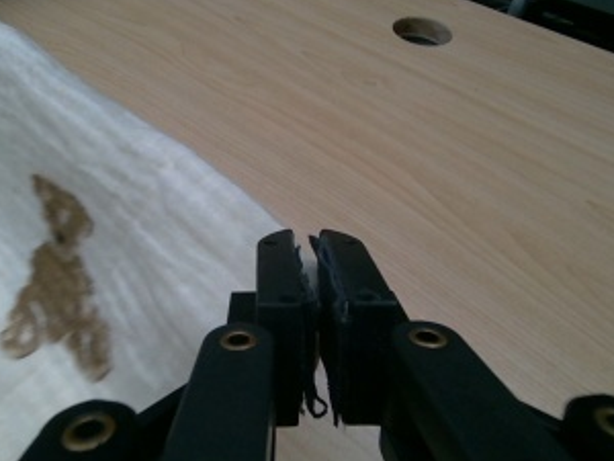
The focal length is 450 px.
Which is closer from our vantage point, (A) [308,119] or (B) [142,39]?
(A) [308,119]

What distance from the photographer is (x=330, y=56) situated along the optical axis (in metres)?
0.35

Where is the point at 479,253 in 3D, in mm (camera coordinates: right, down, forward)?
(89, 12, 238)

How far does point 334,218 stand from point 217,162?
7.6 centimetres

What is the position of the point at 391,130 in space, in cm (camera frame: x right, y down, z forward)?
(5.4, -6.5, 29.6)

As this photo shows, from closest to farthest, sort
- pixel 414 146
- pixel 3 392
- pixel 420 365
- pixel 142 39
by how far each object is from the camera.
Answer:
1. pixel 420 365
2. pixel 3 392
3. pixel 414 146
4. pixel 142 39

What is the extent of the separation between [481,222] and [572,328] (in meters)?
0.07

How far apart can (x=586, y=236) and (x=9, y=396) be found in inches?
11.32

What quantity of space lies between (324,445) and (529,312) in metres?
0.12

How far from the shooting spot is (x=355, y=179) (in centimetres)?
26.2

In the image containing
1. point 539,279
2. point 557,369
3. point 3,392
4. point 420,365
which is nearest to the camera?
point 420,365

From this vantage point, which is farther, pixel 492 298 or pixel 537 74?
pixel 537 74

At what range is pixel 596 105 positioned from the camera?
13.43 inches

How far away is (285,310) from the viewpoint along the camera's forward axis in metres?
0.07

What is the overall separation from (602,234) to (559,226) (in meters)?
0.02

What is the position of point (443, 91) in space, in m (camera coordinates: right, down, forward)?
(0.097, -0.101, 0.331)

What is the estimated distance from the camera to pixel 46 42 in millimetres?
320

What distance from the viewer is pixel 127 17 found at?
0.36 m

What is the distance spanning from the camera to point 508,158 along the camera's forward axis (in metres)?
0.29

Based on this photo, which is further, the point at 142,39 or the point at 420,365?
the point at 142,39

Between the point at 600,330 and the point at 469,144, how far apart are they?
13.2 centimetres

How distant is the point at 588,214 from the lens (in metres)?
0.27

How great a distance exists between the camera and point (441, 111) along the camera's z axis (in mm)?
315
